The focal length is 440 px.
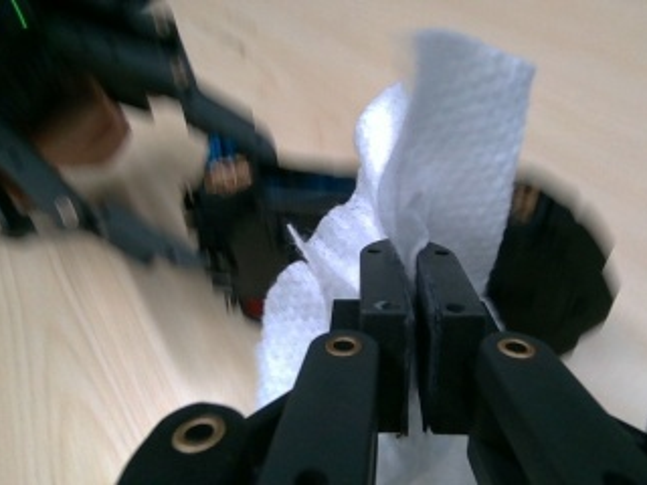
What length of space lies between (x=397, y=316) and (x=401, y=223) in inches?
1.22

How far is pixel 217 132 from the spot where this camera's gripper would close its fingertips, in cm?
9.2

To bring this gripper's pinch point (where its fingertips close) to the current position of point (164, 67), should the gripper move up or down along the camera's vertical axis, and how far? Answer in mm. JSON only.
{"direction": "up", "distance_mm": 70}

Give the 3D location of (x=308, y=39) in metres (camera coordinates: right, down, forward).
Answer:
(-0.012, -0.164, 0.355)

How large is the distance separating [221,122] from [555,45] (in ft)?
0.782

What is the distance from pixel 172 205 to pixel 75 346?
8.9 cm

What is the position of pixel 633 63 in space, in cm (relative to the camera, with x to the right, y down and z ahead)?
(18.9, -10.9, 25.1)

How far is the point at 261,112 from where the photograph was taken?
0.300 meters

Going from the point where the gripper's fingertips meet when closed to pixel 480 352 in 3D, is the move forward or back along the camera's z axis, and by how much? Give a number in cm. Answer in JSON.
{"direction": "back", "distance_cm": 4.6}

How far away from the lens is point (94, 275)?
0.235m

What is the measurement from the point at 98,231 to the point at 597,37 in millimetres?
313

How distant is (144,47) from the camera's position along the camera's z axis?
16.9cm

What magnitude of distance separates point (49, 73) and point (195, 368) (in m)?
0.125

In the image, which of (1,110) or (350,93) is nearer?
(1,110)

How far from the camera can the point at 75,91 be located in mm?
183

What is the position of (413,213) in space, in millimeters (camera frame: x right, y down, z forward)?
(20, -7, 98)

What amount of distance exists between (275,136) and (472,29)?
0.554ft

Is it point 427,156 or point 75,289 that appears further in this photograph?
point 75,289

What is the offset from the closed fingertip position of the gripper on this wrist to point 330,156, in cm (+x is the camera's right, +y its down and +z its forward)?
(-1.3, -5.6, 14.4)

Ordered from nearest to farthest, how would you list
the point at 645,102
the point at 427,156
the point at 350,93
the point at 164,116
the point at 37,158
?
the point at 427,156
the point at 37,158
the point at 645,102
the point at 350,93
the point at 164,116

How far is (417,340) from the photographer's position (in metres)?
0.082

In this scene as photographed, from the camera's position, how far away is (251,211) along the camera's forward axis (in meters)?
0.144

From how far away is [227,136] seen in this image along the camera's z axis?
0.165m

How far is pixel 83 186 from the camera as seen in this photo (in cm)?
28.9

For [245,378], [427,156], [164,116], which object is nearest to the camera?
[427,156]

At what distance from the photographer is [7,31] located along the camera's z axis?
155mm

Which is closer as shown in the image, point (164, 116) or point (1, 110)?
point (1, 110)
